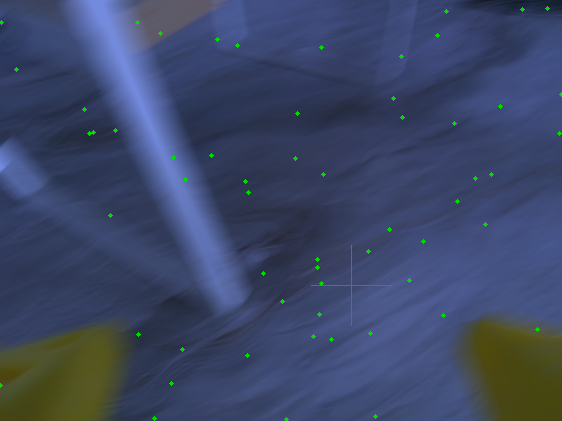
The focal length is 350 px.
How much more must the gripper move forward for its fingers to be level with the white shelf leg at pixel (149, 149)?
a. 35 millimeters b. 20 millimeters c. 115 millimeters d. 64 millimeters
a
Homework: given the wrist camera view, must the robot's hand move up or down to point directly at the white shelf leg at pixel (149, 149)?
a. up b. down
a
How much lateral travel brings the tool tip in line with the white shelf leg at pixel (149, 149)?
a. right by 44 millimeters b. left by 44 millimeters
b
